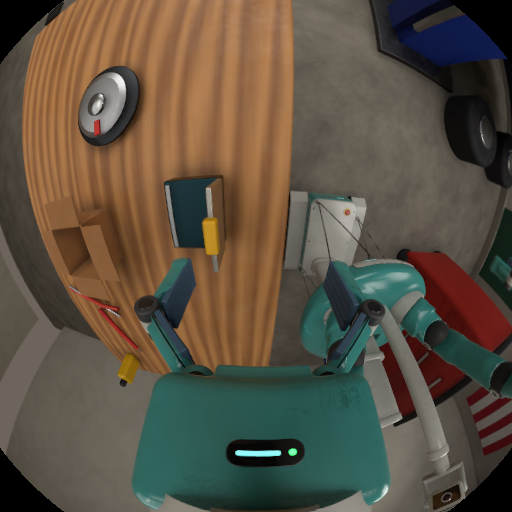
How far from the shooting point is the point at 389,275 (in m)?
0.494

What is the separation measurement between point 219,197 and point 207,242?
0.077 m

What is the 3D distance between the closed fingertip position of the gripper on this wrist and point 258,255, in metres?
0.275

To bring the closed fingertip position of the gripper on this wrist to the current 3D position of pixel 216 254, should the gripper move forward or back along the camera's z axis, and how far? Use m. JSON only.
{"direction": "forward", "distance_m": 0.118}

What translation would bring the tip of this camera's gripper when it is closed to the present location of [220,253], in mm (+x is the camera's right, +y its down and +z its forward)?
(-59, -16, 165)

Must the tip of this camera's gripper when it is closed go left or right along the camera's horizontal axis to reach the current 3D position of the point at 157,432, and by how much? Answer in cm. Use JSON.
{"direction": "left", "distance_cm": 2.9}

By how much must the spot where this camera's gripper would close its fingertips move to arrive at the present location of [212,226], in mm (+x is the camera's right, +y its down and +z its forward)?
(-57, -48, 96)

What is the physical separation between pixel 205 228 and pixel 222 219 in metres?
0.080

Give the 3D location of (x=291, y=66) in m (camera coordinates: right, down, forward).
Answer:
(0.061, -0.325, 0.212)

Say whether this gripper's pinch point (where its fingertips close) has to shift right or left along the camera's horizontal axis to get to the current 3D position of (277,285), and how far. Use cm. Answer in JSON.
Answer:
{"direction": "right", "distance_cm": 4.8}

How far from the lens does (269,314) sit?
50.9cm

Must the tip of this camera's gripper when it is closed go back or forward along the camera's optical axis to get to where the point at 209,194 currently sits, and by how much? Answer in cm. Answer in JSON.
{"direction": "forward", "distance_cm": 8.9}

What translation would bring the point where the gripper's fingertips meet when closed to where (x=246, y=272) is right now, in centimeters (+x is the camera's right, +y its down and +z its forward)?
(-2.5, 2.5, 29.9)

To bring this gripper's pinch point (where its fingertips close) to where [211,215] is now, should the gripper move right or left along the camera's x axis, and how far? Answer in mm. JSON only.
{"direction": "left", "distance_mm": 60}

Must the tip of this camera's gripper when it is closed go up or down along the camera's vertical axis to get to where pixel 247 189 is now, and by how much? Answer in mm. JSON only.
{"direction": "up", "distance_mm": 133}

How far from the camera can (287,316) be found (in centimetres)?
178.7

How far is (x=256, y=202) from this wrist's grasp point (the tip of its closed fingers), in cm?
24.2

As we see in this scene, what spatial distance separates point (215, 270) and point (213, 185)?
124 millimetres

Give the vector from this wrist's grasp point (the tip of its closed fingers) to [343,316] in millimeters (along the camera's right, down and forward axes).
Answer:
(48, 23, -34)

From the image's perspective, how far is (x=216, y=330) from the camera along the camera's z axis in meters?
0.554
